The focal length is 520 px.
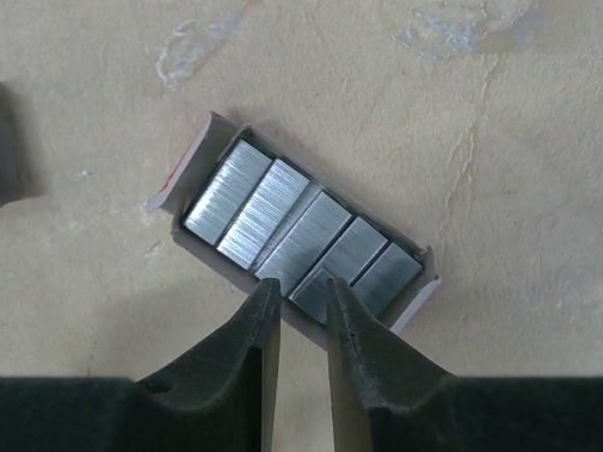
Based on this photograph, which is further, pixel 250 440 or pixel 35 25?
pixel 35 25

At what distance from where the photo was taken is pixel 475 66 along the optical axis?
158 millimetres

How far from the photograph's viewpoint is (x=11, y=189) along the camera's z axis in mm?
167

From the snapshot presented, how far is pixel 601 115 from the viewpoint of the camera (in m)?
0.16

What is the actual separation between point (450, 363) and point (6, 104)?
6.66 inches

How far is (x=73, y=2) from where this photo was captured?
16.3cm

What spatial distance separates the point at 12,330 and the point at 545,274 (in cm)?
18.2

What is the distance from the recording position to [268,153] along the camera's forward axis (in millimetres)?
160

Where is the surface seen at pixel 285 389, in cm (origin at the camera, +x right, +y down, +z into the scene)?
(-0.5, 5.7, 17.8)

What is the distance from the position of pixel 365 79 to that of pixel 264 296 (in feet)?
0.25

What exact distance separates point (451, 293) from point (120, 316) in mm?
112

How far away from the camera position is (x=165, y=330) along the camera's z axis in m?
0.18

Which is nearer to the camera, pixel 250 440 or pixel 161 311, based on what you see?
pixel 250 440

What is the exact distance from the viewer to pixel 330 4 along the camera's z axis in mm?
158

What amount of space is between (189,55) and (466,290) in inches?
4.57

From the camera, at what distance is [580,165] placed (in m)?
0.16

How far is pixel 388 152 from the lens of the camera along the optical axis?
0.16 m

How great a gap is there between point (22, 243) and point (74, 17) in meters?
0.08

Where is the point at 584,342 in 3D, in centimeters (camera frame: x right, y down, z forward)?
(9.4, 3.9, 16.9)

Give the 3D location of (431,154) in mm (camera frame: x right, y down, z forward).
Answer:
(41, -22, 163)

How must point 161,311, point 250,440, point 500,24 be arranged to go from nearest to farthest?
1. point 250,440
2. point 500,24
3. point 161,311

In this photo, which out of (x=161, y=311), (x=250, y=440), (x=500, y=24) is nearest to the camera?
(x=250, y=440)
